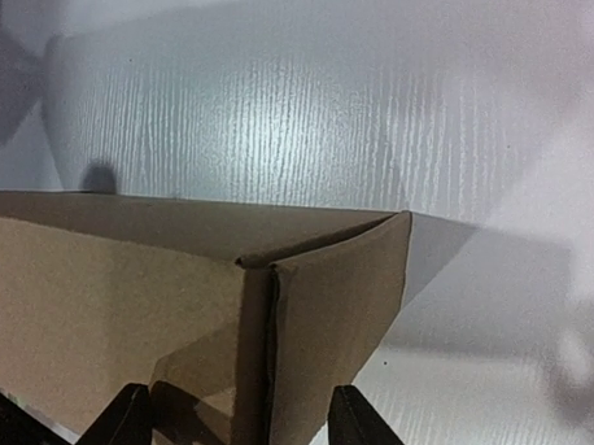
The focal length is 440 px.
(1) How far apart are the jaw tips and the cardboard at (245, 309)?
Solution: 29 millimetres
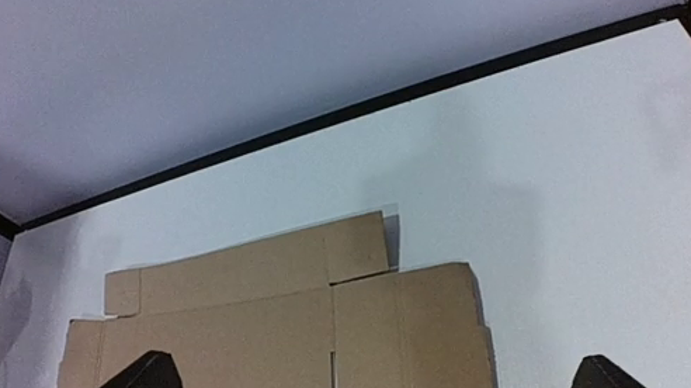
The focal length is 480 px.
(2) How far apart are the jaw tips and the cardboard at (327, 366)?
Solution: 310 millimetres
